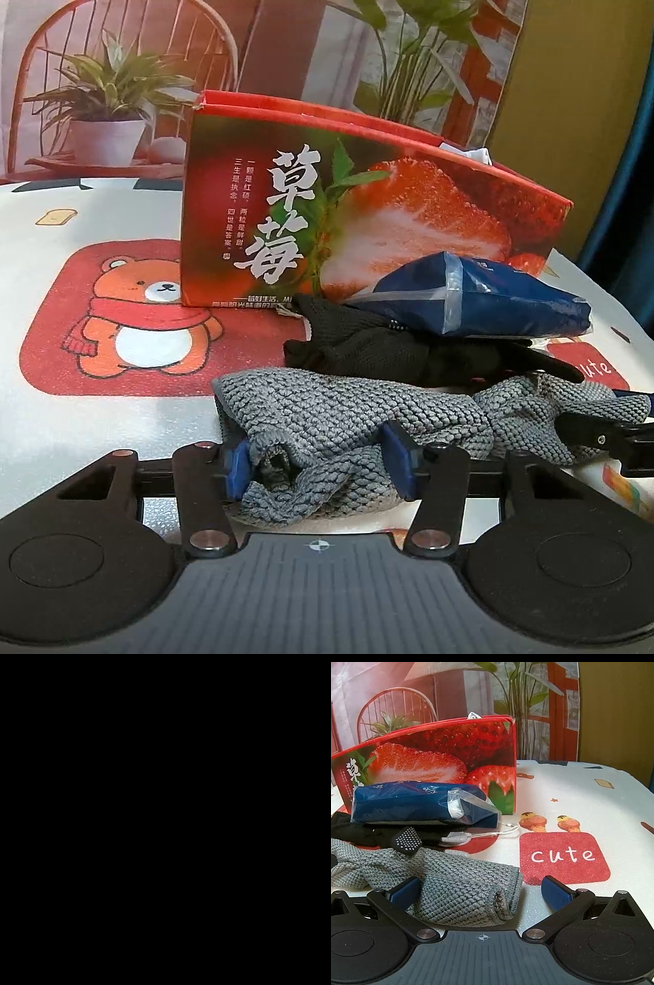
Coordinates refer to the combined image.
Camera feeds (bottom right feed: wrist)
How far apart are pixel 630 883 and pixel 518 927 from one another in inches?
4.95

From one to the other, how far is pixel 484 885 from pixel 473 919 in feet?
0.079

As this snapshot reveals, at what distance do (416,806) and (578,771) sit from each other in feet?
1.356

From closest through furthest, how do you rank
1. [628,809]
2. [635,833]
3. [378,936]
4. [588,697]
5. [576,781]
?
[378,936] < [635,833] < [628,809] < [576,781] < [588,697]

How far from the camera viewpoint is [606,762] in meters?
0.553

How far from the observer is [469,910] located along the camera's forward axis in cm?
10.5

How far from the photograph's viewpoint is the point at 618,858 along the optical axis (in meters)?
0.174

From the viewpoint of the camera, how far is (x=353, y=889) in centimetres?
14.1

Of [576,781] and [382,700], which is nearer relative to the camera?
[576,781]

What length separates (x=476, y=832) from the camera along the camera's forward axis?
0.222m

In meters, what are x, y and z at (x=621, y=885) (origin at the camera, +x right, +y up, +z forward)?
(0.130, -0.058, 0.143)

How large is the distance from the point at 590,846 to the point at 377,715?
0.862 m

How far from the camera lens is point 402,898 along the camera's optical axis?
0.305 ft

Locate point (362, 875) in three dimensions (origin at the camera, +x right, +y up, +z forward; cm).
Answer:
(-12.9, -5.0, 14.6)

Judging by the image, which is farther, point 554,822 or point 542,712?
point 542,712

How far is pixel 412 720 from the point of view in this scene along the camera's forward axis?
599 mm

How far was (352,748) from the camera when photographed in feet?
0.679

